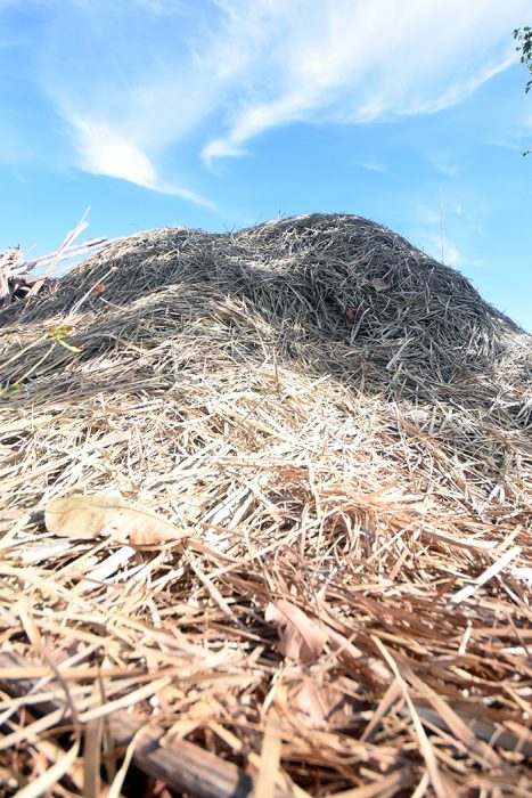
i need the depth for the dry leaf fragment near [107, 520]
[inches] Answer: 23.6
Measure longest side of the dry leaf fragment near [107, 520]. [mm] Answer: 140
